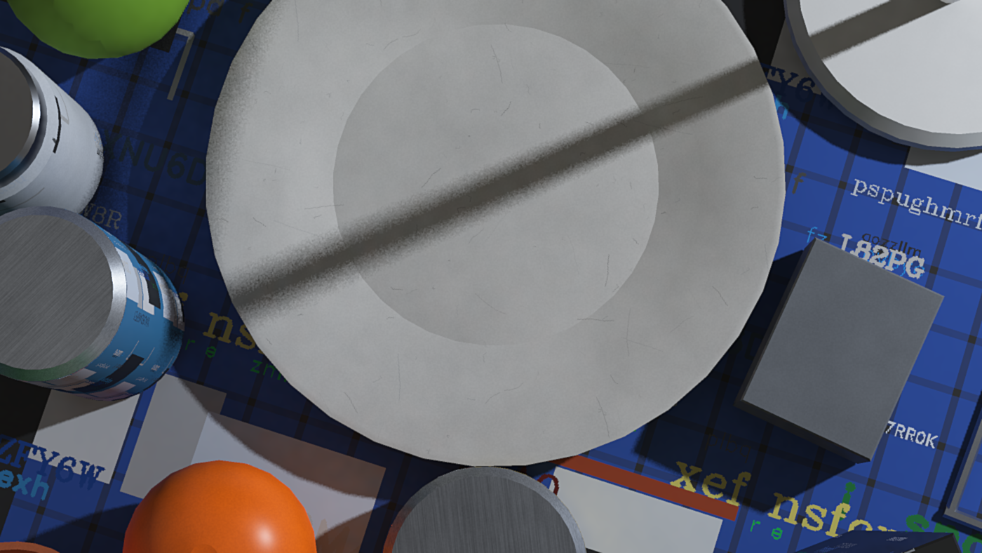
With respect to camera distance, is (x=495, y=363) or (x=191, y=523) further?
(x=495, y=363)

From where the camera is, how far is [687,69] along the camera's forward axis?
2.662 ft

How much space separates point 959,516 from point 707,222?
16.3 cm

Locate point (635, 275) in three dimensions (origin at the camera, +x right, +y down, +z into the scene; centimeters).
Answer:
(6.2, 0.0, 80.9)

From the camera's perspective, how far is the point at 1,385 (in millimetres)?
815

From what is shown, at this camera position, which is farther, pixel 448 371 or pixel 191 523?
pixel 448 371

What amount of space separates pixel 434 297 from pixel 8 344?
194 millimetres

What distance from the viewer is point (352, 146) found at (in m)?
0.820

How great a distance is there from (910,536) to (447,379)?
0.228 meters

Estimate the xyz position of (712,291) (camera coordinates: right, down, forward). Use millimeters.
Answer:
(94, 6, 795)

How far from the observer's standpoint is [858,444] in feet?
2.517

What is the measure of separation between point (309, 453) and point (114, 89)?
0.602ft

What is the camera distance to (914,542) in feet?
2.029

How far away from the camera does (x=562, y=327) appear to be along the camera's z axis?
0.807m

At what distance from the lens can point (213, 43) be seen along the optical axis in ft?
2.731

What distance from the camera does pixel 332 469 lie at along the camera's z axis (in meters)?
0.806
